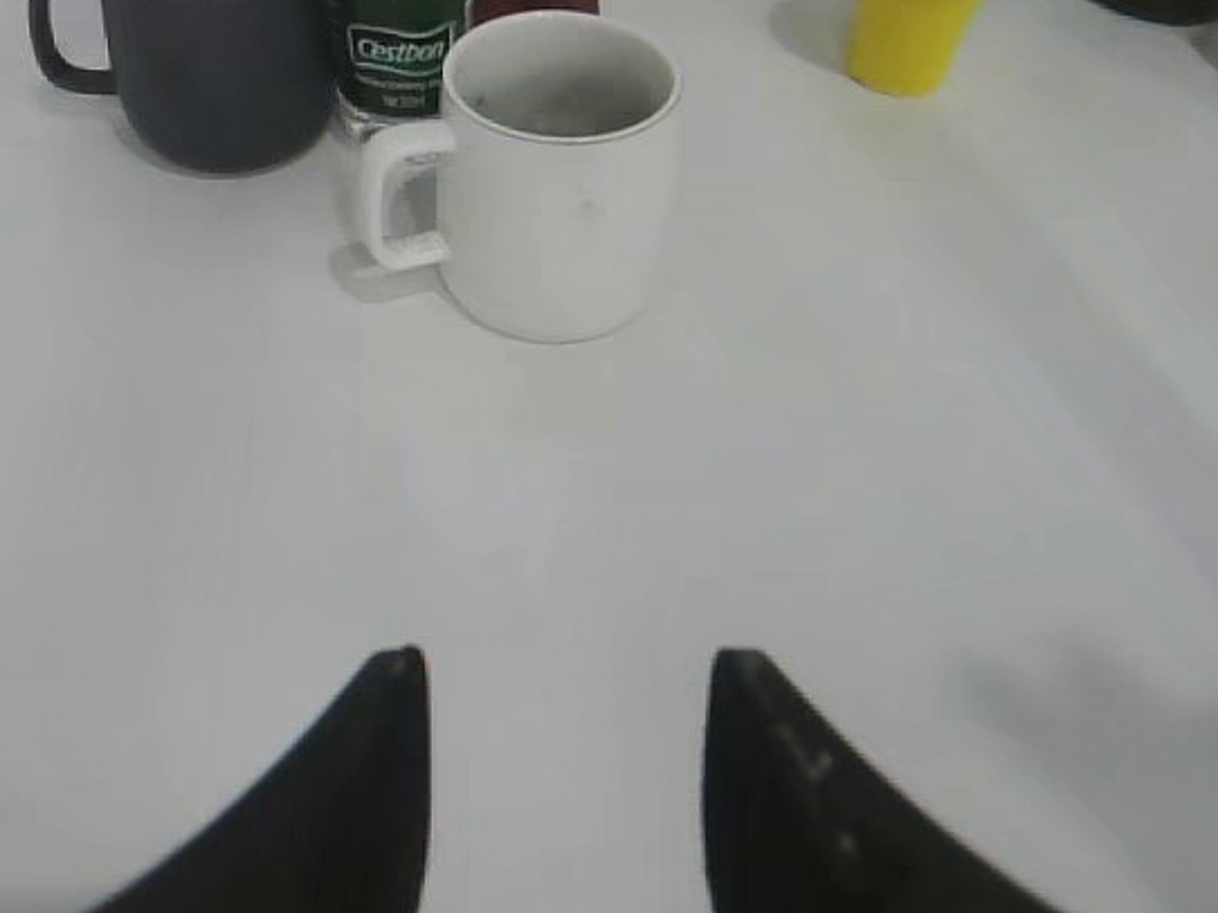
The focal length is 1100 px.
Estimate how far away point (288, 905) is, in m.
0.072
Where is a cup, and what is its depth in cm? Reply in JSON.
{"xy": [553, 145], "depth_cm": 35.1}
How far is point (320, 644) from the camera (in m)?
0.321
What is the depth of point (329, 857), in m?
0.078
